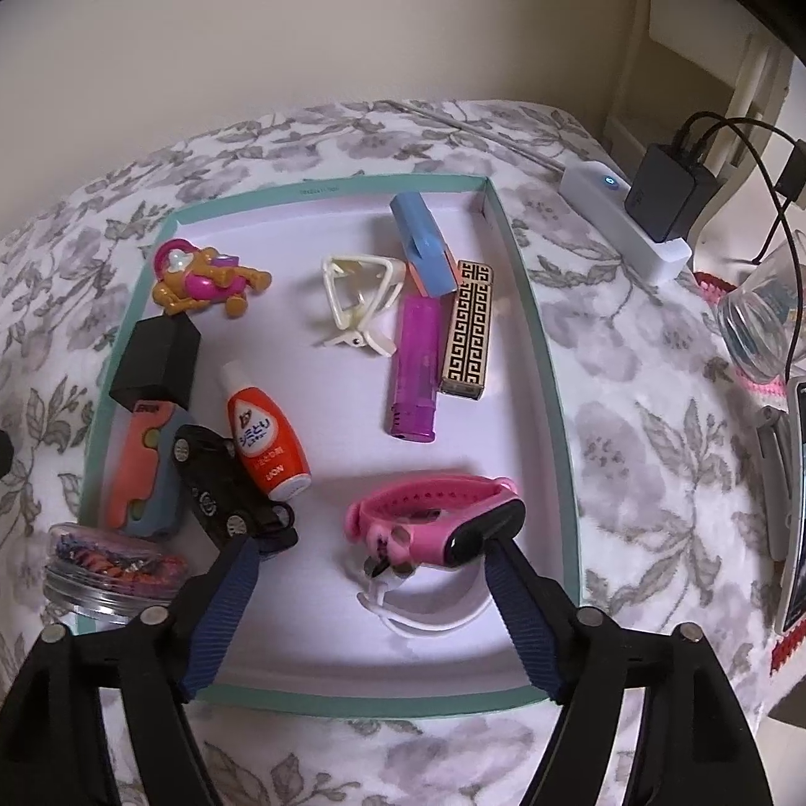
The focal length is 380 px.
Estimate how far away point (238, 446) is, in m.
0.166
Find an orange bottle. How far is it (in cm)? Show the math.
Pixel: (269, 447)
Edges: (234, 444), (286, 416)
Size in the image = sqrt((286 - 234)^2 + (444 - 416)^2) = 59 px
True size: about 2.7 cm
Distance = focal length * true size / size in the image = 380 * 2.7 / 59 = 17.4 cm
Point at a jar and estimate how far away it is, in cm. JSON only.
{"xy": [113, 573], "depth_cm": 11.5}
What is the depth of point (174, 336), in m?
0.180
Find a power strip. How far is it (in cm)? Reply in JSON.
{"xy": [625, 226], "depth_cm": 19.4}
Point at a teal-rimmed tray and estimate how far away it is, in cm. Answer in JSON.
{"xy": [541, 346], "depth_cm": 16.2}
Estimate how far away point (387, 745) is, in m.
0.132
